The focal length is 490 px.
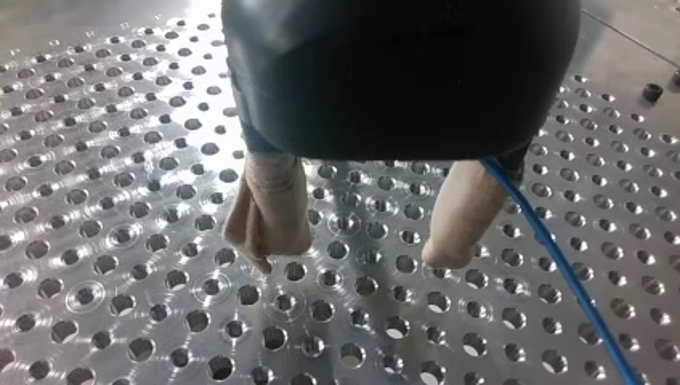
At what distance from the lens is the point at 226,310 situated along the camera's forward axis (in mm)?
177

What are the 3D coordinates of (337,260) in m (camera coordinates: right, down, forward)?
(-0.003, 0.021, 0.194)

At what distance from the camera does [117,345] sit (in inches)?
6.53

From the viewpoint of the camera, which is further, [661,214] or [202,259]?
[661,214]

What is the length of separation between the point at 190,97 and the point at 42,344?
0.138 m

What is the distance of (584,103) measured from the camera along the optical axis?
0.272 meters

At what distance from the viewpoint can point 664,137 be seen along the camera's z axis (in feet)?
0.854

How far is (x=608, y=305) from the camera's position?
0.622ft

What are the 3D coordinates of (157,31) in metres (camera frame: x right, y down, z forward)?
(-0.111, -0.104, 0.289)

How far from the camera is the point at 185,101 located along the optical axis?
250 mm

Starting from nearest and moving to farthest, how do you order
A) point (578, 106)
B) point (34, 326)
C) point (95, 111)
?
point (34, 326)
point (95, 111)
point (578, 106)

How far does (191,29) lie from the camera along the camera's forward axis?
0.961 ft

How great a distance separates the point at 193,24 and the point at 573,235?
24.2 centimetres

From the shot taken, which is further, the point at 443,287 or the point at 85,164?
the point at 85,164

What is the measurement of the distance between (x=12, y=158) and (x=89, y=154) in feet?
0.110

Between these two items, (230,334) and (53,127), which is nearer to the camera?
(230,334)

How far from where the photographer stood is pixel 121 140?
9.01 inches

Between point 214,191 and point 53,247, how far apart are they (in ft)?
0.211

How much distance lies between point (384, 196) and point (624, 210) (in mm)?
110

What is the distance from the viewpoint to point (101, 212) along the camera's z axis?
0.201m

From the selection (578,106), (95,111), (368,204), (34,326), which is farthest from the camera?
(578,106)

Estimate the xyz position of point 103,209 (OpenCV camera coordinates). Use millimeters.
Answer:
(-100, 1, 202)
